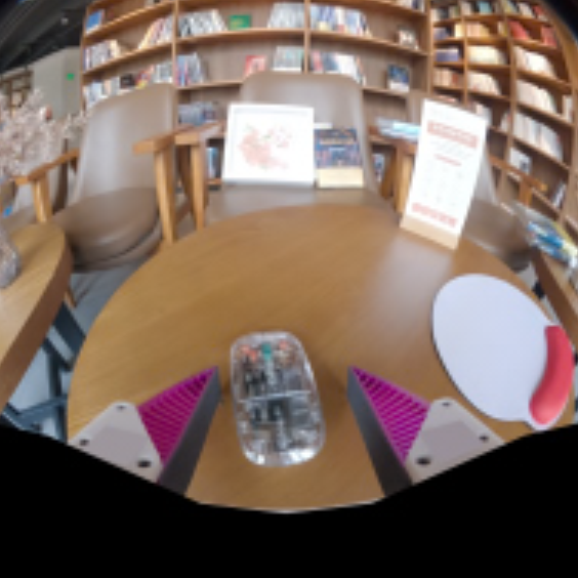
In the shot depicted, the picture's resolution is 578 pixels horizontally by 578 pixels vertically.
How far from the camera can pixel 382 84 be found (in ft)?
5.004

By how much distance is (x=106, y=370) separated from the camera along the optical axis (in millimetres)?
200

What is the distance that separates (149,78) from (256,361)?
2.127m

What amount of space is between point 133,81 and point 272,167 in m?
1.686

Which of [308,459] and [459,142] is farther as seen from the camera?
[459,142]

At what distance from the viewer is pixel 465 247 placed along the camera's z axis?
1.264 feet

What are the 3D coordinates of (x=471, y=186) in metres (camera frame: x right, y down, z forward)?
(0.280, -0.151, 0.317)

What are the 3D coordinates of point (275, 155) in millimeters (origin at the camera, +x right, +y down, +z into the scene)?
(-45, -437, 807)

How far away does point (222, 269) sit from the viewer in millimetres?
321

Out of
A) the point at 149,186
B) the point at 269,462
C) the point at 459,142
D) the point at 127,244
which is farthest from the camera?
the point at 149,186

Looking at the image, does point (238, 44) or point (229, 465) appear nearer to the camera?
point (229, 465)

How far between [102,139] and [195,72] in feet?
3.285

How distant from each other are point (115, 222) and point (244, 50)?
170.2 cm

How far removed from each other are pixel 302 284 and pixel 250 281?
0.060 meters

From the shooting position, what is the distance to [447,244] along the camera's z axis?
1.263 ft

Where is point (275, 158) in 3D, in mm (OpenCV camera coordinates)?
(-45, -426, 809)

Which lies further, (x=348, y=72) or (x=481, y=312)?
(x=348, y=72)

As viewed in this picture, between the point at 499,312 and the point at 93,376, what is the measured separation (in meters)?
0.465

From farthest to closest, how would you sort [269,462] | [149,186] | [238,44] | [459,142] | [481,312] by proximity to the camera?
[238,44]
[149,186]
[459,142]
[481,312]
[269,462]

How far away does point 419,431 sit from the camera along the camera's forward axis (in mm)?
83

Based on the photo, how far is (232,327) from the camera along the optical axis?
0.254 meters

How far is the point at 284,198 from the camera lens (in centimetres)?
74.3

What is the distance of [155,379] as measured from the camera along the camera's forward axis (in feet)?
0.665
